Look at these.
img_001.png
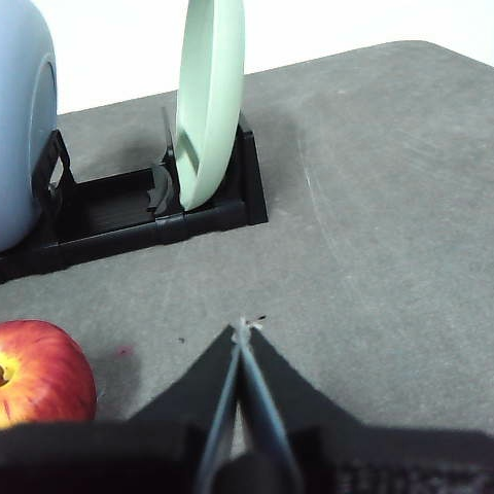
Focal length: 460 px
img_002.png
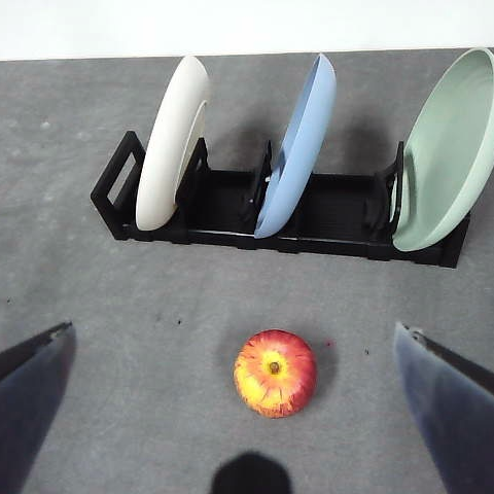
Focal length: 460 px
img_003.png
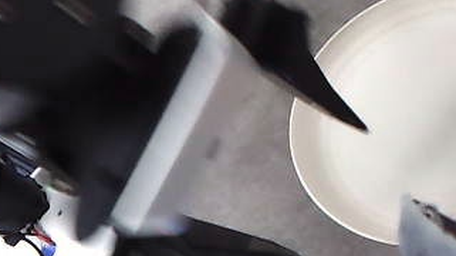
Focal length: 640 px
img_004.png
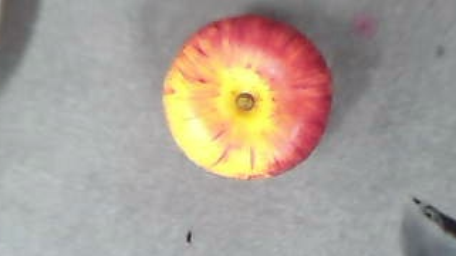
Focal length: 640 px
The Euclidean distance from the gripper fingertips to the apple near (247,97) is 12.4 cm.
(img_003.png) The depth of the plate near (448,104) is 44.0 cm.
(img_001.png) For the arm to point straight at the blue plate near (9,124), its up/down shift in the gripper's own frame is 3.9 cm up.
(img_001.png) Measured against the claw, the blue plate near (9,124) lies left.
